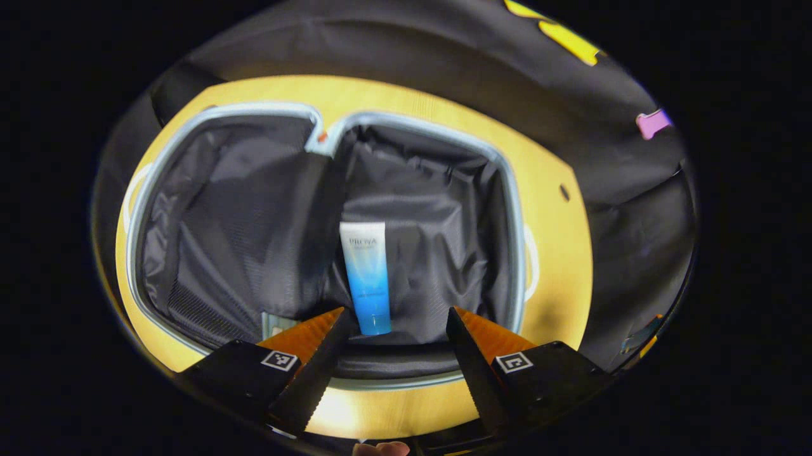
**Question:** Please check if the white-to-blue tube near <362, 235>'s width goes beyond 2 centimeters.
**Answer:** Yes

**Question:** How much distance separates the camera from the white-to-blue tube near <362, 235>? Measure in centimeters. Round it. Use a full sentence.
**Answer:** The distance between the lens and the white-to-blue tube near <362, 235> is 20 centimeters.

